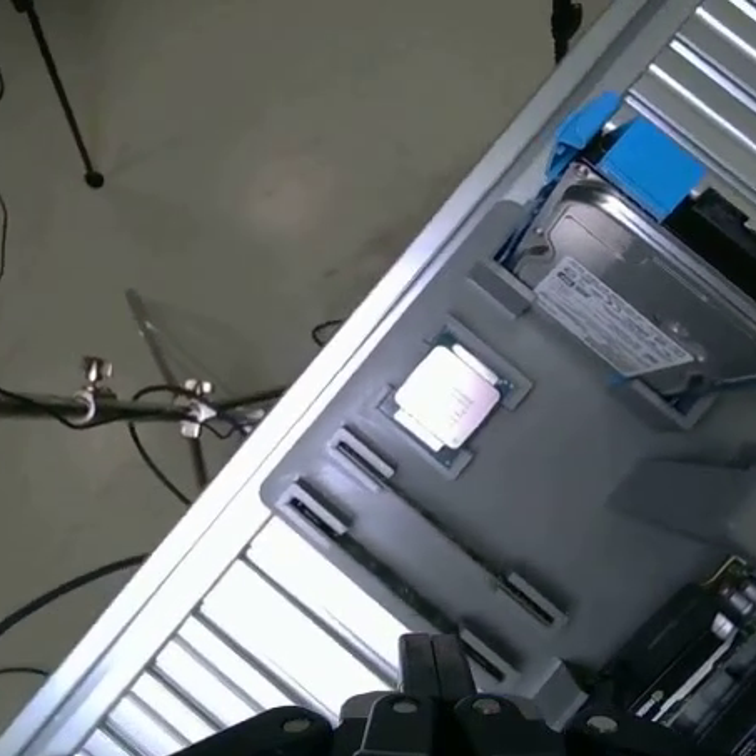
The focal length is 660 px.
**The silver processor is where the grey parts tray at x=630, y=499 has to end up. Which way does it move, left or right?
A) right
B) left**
B

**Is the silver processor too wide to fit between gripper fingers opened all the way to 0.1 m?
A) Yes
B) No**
B

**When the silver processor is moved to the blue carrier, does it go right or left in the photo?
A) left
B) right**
B

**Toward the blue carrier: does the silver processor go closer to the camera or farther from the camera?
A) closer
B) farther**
A

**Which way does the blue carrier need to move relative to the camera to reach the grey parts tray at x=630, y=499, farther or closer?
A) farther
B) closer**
A

